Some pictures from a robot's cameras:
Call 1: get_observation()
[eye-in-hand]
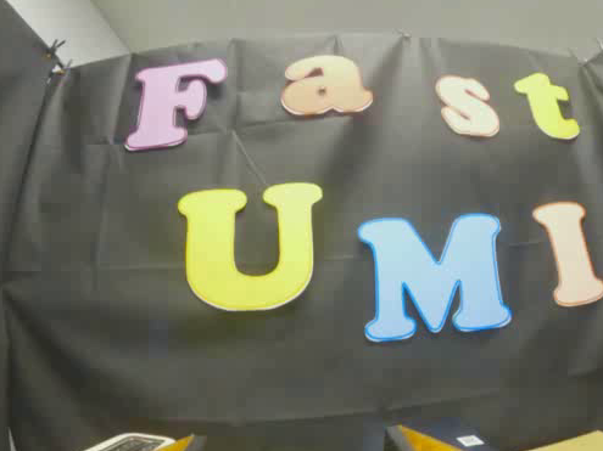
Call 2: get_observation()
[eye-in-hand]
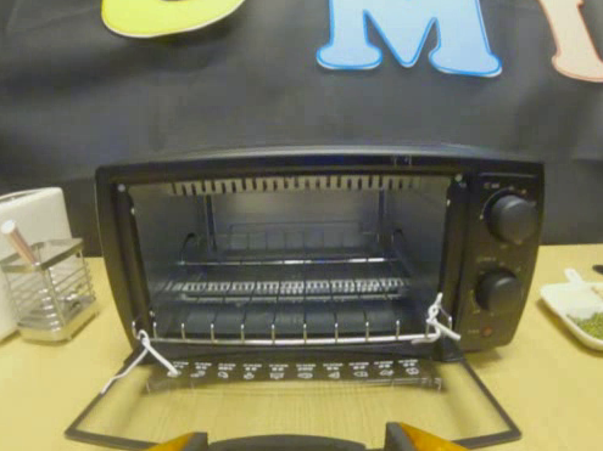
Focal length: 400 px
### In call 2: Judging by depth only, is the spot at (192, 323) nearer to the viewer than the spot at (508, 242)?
No.

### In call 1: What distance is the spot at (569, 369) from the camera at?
Around 30.7 in.

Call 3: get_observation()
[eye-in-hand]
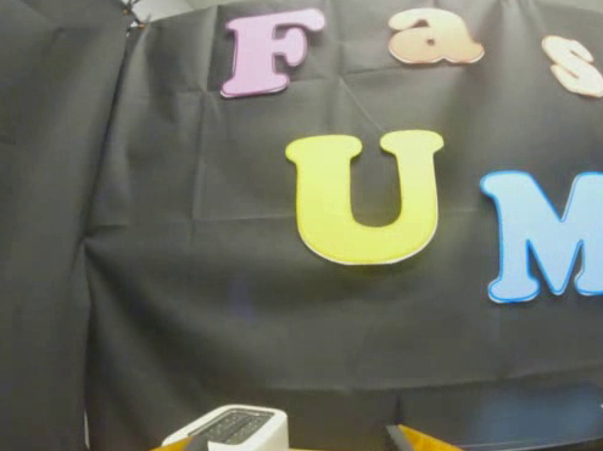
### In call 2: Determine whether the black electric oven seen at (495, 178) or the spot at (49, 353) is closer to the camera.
The black electric oven seen at (495, 178).

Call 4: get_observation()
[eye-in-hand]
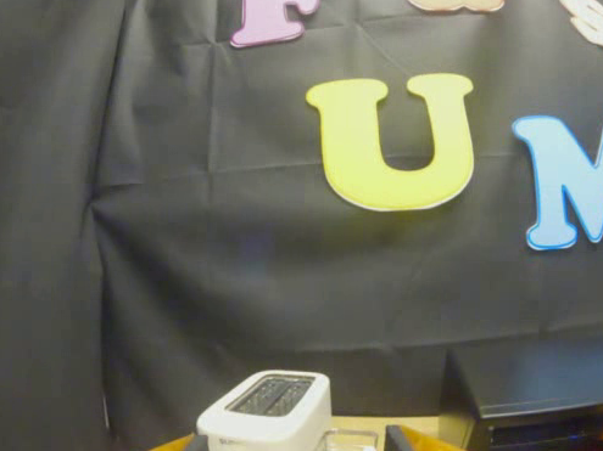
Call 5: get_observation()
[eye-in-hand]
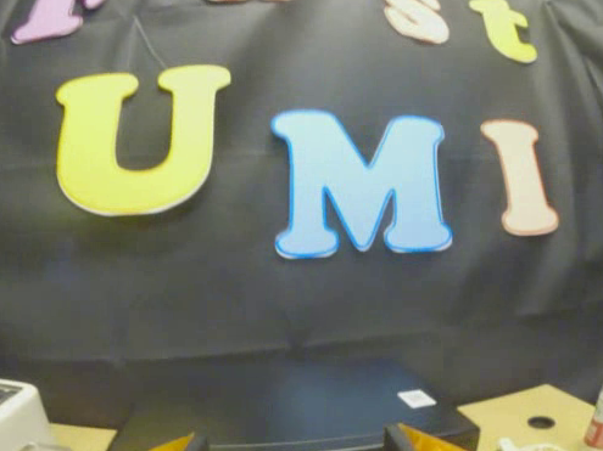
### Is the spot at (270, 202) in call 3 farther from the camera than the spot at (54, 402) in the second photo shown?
Yes.

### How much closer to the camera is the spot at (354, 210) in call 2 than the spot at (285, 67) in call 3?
21.7 in.

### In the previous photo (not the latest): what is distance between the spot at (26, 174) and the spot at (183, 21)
Around 27.4 in.

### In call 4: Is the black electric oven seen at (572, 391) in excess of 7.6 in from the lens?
Yes.

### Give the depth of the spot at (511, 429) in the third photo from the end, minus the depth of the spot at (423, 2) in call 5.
-22.4 in.

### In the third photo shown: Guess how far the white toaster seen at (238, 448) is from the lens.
Around 17.6 in.

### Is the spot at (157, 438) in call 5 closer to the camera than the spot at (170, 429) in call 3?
Yes.

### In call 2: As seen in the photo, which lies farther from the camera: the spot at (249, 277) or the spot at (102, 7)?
The spot at (102, 7).

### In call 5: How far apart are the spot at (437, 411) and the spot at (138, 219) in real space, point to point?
Around 24.2 in.

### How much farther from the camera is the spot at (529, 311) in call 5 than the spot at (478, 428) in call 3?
15.6 in.

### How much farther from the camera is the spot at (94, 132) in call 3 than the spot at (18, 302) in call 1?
6.7 in.

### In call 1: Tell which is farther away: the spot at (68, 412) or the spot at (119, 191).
The spot at (119, 191).

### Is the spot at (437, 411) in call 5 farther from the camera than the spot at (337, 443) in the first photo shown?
No.

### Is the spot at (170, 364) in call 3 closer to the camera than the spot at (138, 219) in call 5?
No.

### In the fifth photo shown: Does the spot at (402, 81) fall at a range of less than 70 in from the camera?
Yes.

